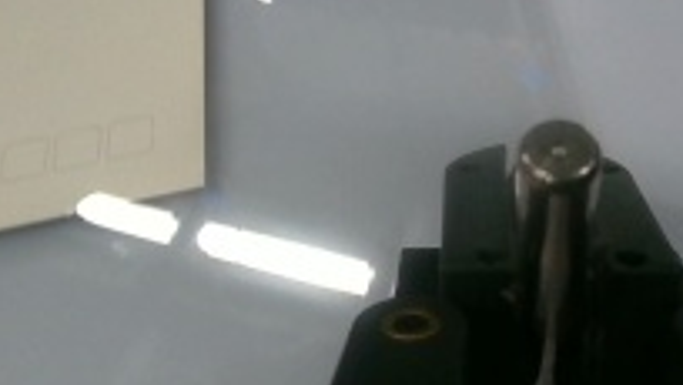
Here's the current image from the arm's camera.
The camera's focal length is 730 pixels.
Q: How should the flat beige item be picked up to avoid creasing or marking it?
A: Gently, by its edges
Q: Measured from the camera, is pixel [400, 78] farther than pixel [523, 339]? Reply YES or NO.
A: YES
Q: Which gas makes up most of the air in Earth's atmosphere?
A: Nitrogen makes up most of the air in Earth's atmosphere.
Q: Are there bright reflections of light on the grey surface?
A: Yes, bright white streaks of light are reflected on it.
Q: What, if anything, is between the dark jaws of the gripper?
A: A shiny, cylindrical metal piece is between the jaws.
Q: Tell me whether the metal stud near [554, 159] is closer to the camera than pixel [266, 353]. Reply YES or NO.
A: YES
